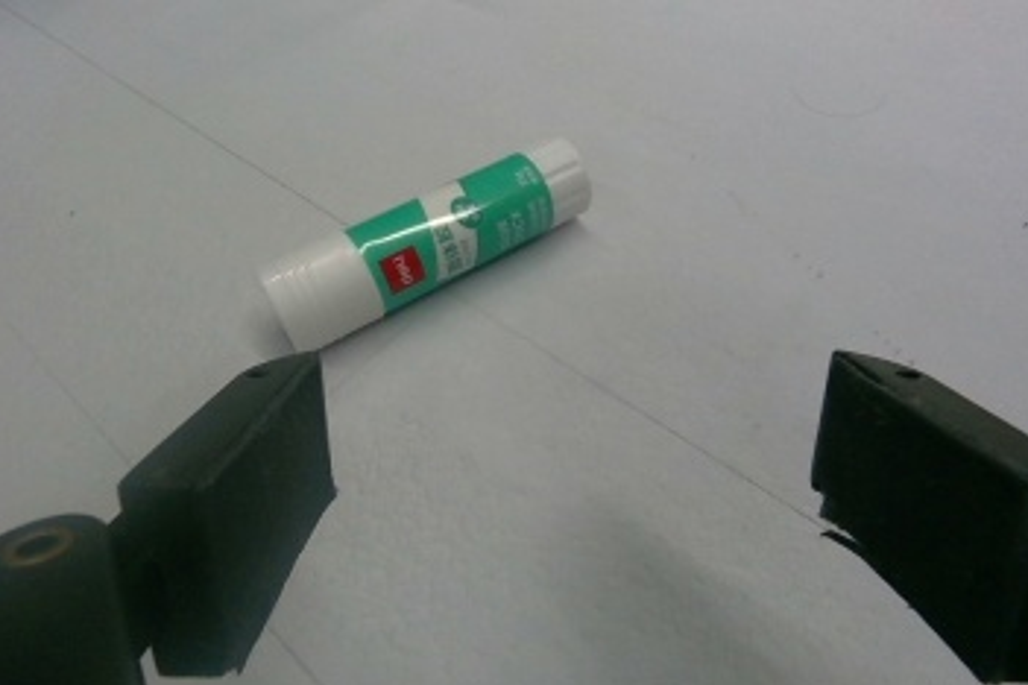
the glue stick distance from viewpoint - 17 cm.
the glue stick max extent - 9 cm.
